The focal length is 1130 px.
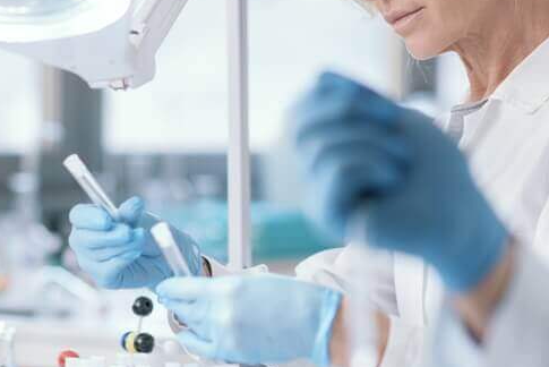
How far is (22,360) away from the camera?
8.88ft

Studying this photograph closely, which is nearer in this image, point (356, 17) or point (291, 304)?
point (291, 304)

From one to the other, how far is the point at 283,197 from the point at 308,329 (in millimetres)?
3002

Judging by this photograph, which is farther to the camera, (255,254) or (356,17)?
(356,17)

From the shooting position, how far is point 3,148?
389cm

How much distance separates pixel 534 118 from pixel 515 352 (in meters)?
0.81

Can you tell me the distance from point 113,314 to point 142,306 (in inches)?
57.7

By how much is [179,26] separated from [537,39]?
103 inches

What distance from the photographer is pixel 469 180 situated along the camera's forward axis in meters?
0.97

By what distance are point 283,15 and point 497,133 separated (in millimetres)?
2872

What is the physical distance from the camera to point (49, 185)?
392 cm

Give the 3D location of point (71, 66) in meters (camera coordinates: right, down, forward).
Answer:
(-0.26, -0.15, 1.47)

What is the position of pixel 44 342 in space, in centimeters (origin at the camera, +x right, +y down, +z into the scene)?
(-54, 38, 268)

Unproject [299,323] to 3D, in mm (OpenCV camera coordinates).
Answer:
(31, 176, 1425)

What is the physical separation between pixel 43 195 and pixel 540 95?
2.49 m

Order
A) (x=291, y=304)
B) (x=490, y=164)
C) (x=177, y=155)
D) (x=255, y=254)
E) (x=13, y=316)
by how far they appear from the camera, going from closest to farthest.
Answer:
1. (x=291, y=304)
2. (x=490, y=164)
3. (x=13, y=316)
4. (x=255, y=254)
5. (x=177, y=155)

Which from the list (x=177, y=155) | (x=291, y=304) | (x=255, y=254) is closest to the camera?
(x=291, y=304)

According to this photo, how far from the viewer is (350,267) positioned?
71.5 inches

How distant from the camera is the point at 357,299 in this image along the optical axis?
0.95 m

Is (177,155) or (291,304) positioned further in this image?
(177,155)

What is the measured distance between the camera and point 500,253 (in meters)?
0.98

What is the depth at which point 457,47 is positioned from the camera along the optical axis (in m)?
1.89

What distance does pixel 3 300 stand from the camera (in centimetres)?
295
